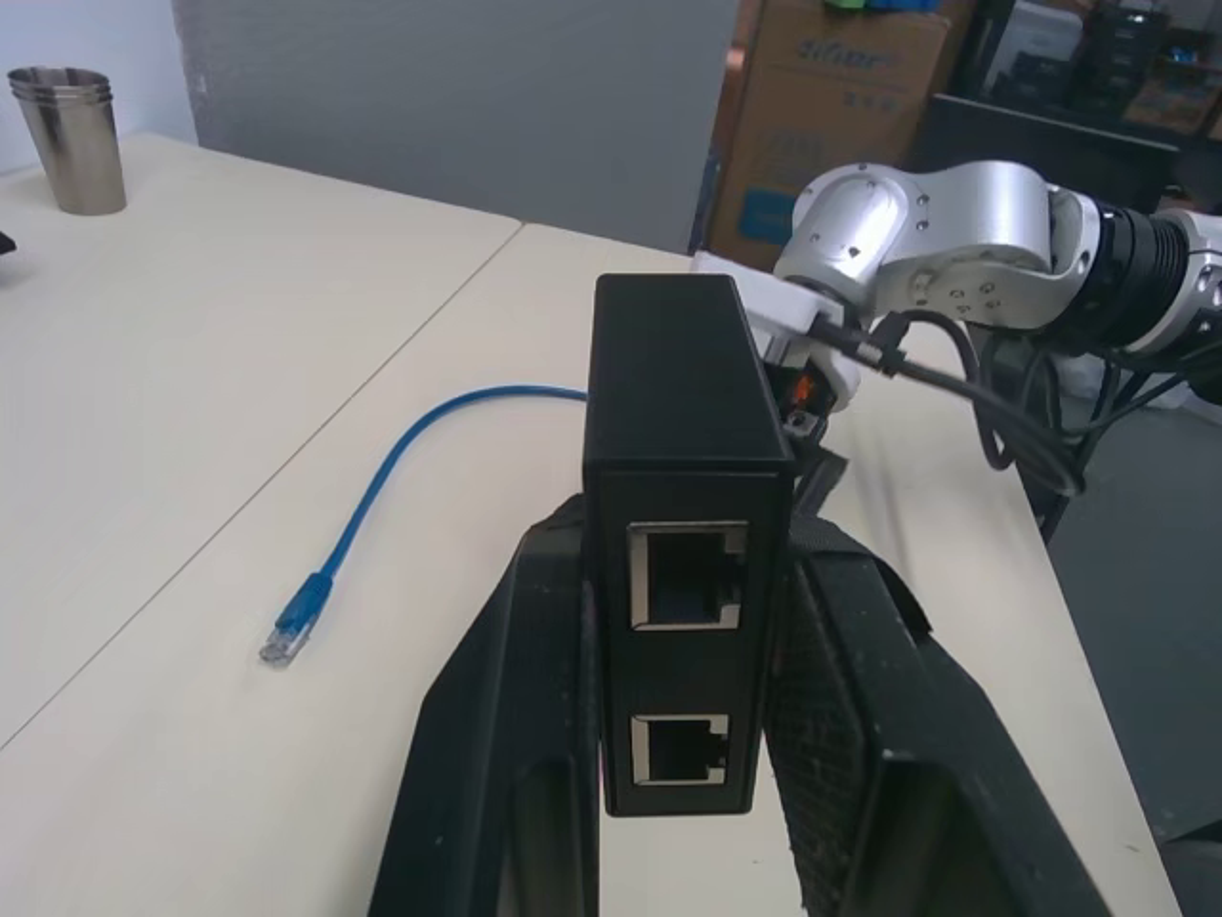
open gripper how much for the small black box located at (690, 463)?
about 0.8 in
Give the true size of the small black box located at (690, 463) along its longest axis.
about 2.8 in
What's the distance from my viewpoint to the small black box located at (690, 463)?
about 2.7 in
